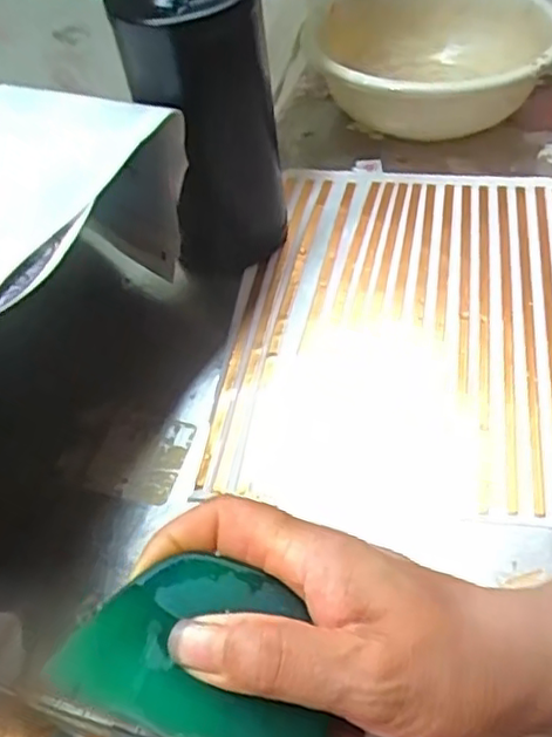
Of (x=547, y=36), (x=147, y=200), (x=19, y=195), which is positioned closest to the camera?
(x=19, y=195)

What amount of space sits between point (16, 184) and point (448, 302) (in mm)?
256

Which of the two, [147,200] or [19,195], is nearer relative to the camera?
[19,195]

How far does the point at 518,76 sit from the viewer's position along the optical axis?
48.6cm

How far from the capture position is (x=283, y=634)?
0.708 ft

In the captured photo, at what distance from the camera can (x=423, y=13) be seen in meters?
0.611

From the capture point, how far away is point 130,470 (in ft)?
1.295

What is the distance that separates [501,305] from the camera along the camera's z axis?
0.436m

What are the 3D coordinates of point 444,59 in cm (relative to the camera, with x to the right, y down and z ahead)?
(14.5, -26.6, 61.7)

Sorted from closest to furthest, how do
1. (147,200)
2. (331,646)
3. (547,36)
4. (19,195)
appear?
(331,646) → (19,195) → (147,200) → (547,36)

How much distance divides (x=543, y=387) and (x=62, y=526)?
270 mm

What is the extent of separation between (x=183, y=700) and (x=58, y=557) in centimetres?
19.1

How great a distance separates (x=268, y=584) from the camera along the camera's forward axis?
0.797ft

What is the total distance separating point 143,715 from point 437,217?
0.370 m

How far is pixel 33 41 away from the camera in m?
0.489

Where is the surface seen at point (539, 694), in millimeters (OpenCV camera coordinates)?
(80, 99, 223)

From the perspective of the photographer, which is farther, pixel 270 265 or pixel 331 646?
pixel 270 265

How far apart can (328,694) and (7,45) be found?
473mm

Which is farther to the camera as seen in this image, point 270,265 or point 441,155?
point 441,155

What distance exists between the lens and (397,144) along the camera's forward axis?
1.793 feet

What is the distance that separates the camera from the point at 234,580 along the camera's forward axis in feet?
0.798

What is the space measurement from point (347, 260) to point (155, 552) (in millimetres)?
268

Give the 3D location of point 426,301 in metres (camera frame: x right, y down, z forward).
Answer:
(0.091, -0.041, 0.440)
